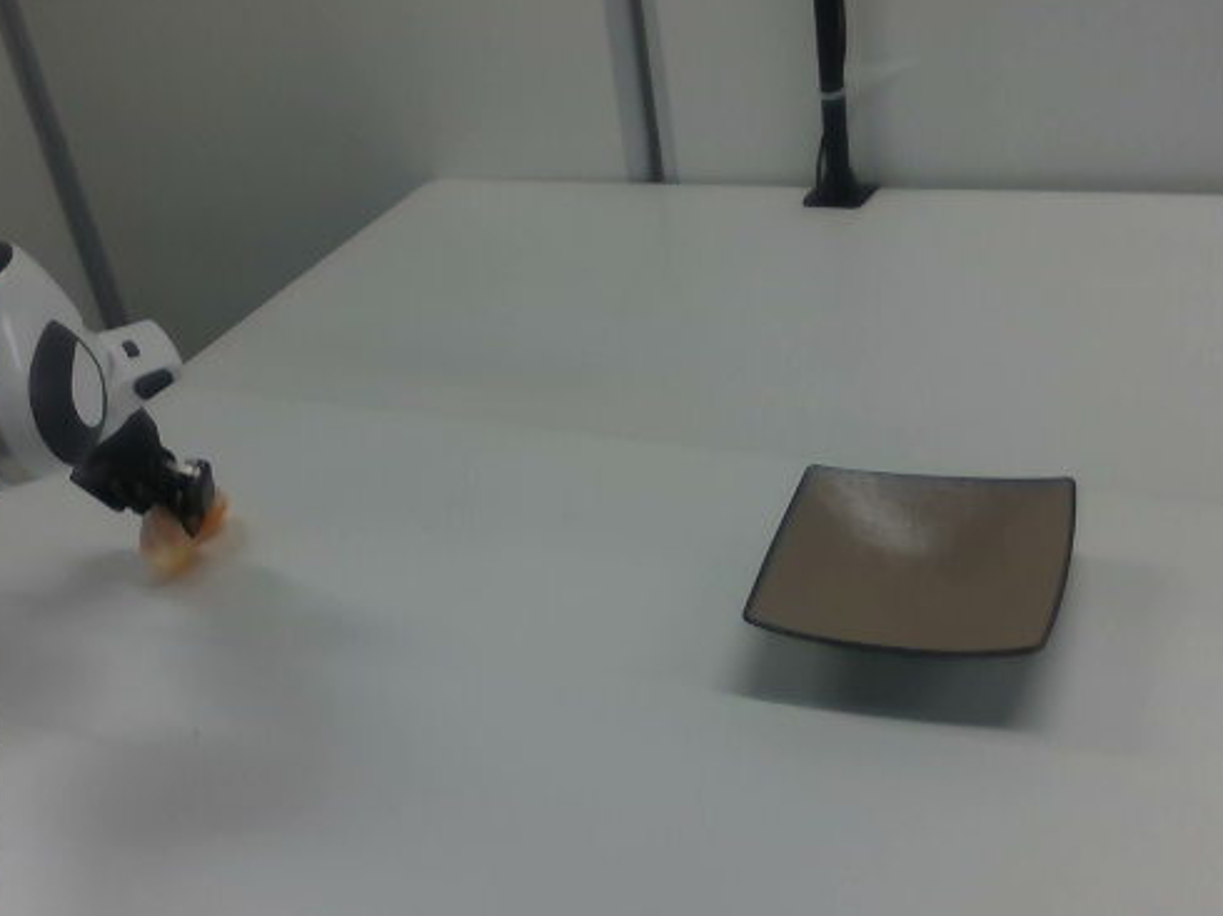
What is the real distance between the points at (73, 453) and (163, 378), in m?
0.146
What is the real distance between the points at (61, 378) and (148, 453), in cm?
19.0
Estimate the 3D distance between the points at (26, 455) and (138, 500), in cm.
26.2
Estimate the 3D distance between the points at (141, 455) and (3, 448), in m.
0.195
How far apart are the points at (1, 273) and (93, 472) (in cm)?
21.9
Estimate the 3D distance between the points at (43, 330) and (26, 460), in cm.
10.1
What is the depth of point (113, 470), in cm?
126.8
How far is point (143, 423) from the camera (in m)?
1.273
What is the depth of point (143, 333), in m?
1.253
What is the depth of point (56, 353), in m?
1.109
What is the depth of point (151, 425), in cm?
128.7
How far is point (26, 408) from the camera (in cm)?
107.9
